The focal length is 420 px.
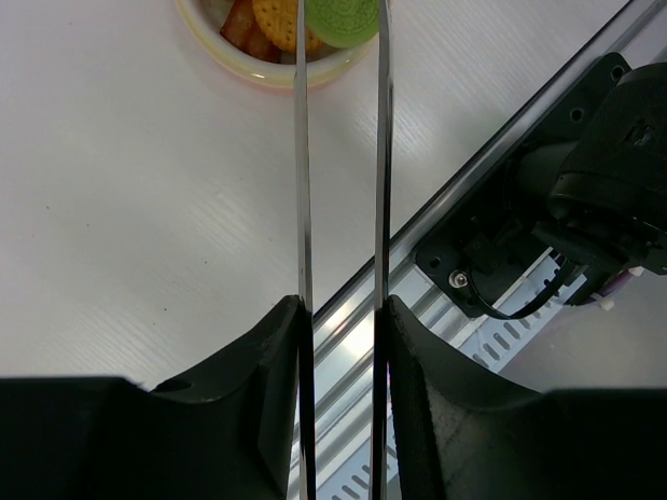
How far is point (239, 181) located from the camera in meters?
0.272

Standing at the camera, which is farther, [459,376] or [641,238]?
[641,238]

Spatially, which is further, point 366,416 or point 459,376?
point 366,416

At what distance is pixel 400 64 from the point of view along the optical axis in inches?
10.68

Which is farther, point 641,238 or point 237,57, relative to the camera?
point 237,57

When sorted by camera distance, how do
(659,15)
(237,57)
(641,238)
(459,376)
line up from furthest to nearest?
1. (659,15)
2. (237,57)
3. (641,238)
4. (459,376)

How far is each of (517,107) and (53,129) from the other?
11.73 inches

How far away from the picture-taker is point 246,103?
0.263 metres

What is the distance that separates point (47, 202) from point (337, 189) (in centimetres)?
18.1

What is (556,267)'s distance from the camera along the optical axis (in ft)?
1.010

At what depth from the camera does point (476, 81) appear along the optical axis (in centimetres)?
27.9

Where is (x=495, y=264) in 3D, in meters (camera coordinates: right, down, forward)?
(0.111, 0.010, 0.286)

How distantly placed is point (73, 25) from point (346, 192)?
18.8 centimetres

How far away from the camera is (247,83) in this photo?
0.261 metres

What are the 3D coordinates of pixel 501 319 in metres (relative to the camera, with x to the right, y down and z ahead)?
(0.113, 0.047, 0.280)

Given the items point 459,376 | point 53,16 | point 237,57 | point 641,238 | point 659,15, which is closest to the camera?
point 459,376

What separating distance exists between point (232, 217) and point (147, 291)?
75mm

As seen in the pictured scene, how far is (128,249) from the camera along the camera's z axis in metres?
0.271

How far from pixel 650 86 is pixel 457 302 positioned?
0.168 metres

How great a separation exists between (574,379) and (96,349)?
357 millimetres

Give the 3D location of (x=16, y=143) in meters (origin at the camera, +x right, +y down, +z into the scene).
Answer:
(-0.189, -0.064, 0.251)

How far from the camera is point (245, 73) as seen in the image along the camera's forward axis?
0.726 feet

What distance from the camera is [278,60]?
238 millimetres
